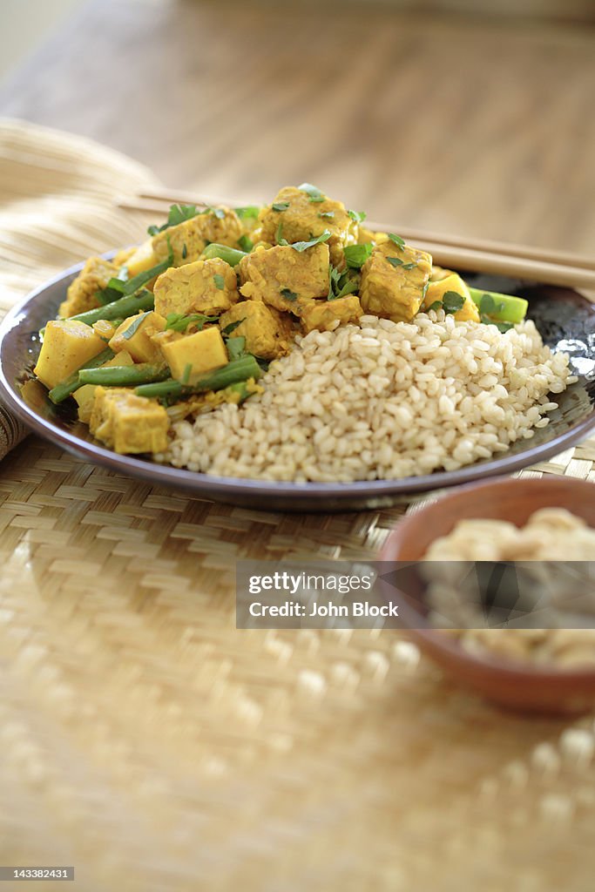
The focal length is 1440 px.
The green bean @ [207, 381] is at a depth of 22.2 inches.
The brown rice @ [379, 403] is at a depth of 21.6 inches.
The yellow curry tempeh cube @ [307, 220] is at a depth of 23.0 inches.
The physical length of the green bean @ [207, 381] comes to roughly 1.9 inches.
